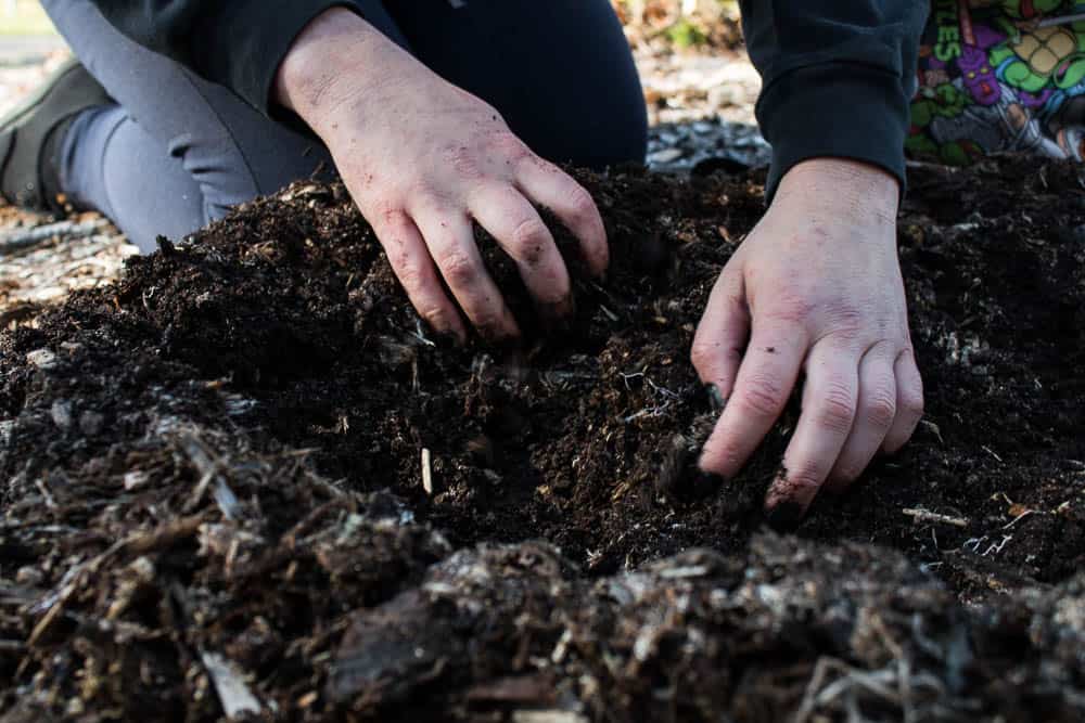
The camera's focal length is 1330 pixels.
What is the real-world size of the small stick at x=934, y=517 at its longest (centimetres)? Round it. 3 centimeters.
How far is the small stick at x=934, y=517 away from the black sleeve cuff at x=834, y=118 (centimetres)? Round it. 23 centimeters.
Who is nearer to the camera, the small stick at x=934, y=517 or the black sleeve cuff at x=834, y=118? The small stick.
